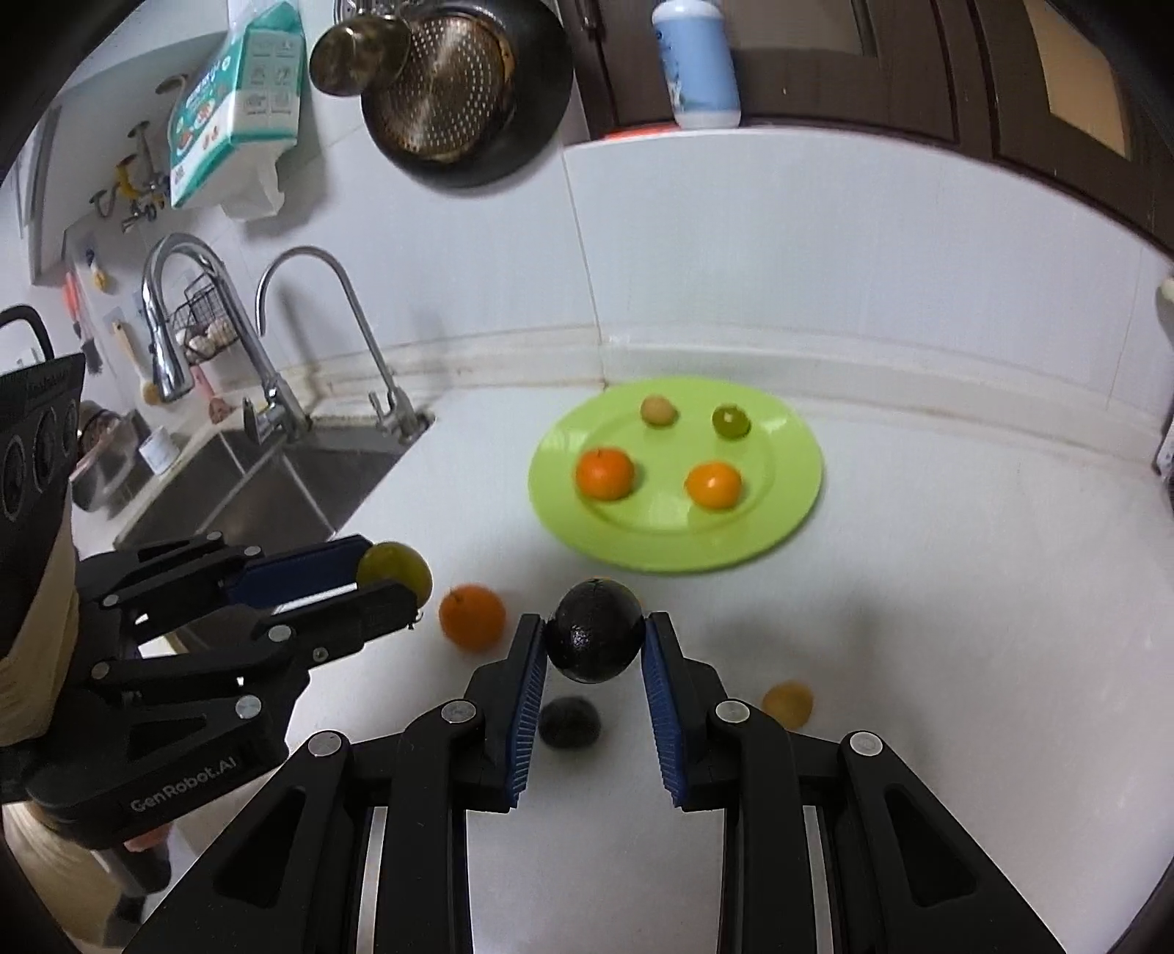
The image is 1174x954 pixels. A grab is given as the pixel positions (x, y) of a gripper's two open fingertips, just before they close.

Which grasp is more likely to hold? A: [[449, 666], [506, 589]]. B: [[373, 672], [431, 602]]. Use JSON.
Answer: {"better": "A", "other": "misses"}

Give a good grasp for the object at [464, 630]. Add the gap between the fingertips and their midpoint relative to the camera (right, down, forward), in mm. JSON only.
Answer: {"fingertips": [[440, 657], [519, 600]], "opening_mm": 61, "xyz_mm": [-68, 75, 261]}

